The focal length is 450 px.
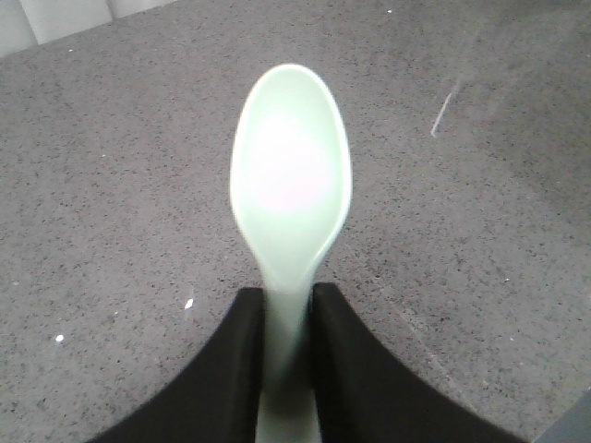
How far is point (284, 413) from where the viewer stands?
0.115 meters

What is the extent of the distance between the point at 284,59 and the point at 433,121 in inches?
7.60

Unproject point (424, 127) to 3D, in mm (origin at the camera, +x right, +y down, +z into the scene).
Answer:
(159, -82, 510)

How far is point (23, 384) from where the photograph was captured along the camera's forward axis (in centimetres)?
35.1

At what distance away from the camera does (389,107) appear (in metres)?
0.525

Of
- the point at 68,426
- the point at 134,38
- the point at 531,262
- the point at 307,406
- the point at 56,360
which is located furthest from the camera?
the point at 134,38

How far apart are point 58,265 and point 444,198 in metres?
0.371

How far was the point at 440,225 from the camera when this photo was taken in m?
0.443

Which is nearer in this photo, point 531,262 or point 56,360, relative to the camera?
point 56,360

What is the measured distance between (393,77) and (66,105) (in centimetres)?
38.0

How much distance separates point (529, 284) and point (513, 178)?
120 mm

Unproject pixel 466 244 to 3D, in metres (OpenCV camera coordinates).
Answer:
(0.175, 0.042, 0.433)

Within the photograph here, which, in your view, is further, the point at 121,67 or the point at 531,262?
the point at 121,67

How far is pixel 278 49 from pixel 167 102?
0.519 ft

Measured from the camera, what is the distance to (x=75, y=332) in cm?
37.3

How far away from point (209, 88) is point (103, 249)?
0.223 m

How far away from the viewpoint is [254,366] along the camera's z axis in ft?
0.288

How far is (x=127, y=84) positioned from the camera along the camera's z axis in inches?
20.63

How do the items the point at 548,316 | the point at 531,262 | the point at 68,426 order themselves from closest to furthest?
the point at 68,426, the point at 548,316, the point at 531,262

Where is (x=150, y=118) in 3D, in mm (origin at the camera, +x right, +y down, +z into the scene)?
(-146, -90, 499)

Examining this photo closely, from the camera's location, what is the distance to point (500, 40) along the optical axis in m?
0.601

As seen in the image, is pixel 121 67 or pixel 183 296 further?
pixel 121 67

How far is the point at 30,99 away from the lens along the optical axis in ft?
1.657
